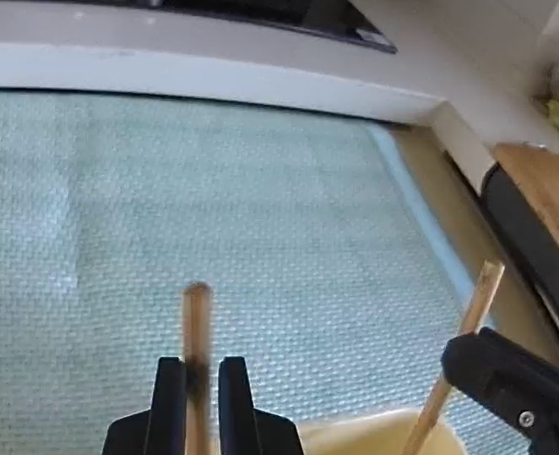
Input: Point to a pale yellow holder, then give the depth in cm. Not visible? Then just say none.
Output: (438,454), 21 cm
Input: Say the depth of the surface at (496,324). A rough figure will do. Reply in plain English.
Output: The surface at (496,324) sits about 48 cm away.
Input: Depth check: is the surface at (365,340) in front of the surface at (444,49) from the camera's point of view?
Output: yes
